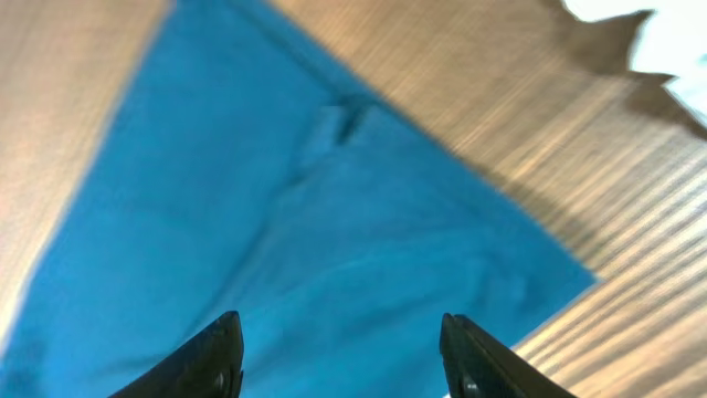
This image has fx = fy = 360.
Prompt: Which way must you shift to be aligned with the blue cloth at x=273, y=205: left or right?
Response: Left, that's it.

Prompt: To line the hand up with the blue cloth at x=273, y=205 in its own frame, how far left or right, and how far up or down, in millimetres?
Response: It's 55 mm to the left and 39 mm down in the gripper's frame.

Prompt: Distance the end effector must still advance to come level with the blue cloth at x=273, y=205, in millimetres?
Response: 156 mm or so.

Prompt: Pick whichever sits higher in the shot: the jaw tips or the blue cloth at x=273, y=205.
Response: The blue cloth at x=273, y=205 is higher in the shot.

